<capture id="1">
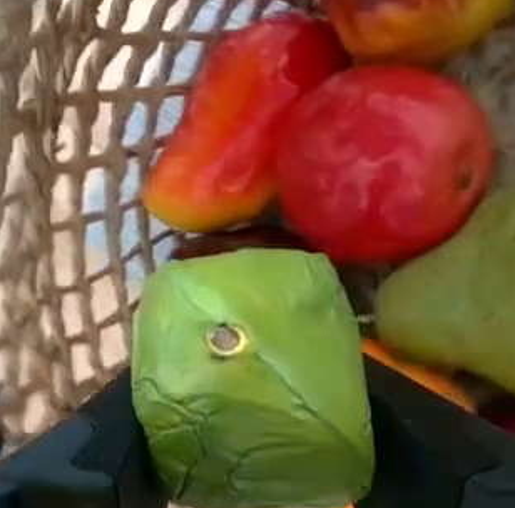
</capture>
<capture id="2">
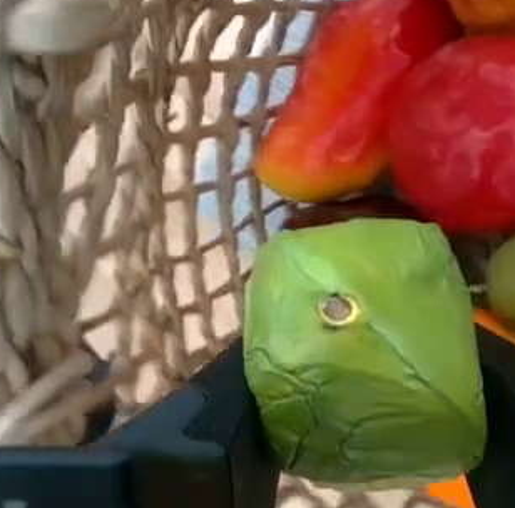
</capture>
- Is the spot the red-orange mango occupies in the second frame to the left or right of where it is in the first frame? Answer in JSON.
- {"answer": "right"}
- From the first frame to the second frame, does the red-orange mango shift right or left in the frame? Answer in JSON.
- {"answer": "right"}
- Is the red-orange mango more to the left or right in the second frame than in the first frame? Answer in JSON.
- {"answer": "right"}
